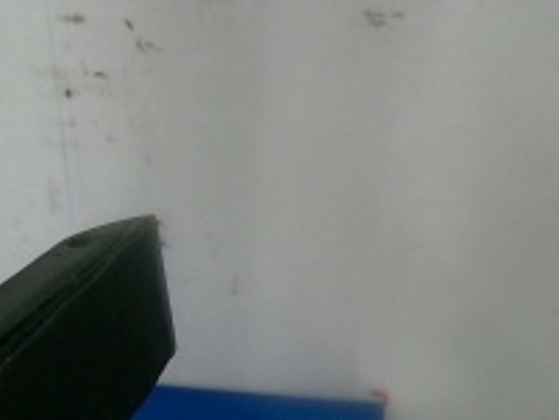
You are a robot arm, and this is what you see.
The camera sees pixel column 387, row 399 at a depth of 31.0 centimetres.
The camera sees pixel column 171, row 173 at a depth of 28.9 centimetres.
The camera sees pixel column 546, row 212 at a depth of 26.2 centimetres.
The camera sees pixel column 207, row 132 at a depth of 27.9 centimetres.
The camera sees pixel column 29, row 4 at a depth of 27.5 centimetres.
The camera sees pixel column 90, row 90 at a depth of 28.3 centimetres.
